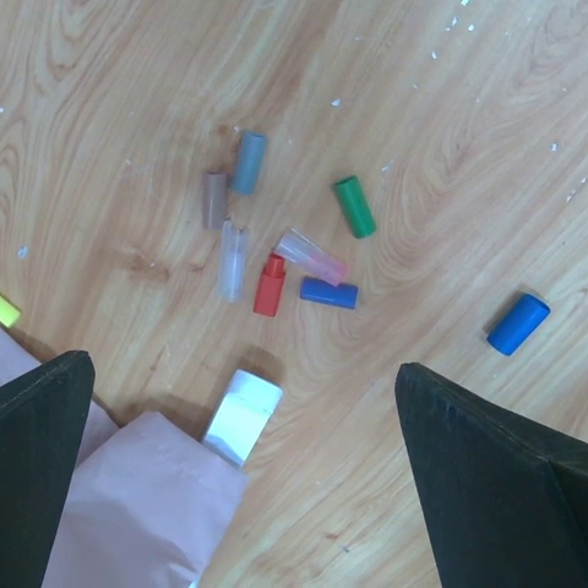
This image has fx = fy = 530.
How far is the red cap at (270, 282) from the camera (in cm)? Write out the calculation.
True size ≈ 3.4 cm
Endpoints: (263, 315), (277, 255)
Size in the image = √((277 - 263)² + (315 - 255)²) = 62 px
Distance from the camera = focal length × true size / size in the image = 530 × 3.4 / 62 = 29.1 cm
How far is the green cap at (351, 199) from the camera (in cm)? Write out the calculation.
True size ≈ 3.1 cm
Endpoints: (343, 179), (366, 235)
Size in the image = √((366 - 343)² + (235 - 179)²) = 61 px
Distance from the camera = focal length × true size / size in the image = 530 × 3.1 / 61 = 26.9 cm
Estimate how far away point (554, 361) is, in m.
0.281
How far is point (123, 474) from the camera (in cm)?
31.7
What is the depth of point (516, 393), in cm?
29.3
